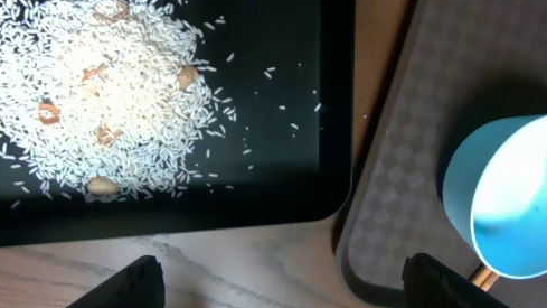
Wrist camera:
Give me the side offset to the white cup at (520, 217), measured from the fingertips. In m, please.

Right: 0.194 m.

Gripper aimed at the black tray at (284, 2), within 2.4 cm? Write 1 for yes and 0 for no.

0

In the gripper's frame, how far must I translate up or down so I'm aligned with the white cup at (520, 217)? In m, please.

Down: 0.108 m.

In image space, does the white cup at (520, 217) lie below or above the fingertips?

Above.

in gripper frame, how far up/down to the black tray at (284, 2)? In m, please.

Up: 0.051 m.

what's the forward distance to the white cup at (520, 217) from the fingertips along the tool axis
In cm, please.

About 16.6 cm.

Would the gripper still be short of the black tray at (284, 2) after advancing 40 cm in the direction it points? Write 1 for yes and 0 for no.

0

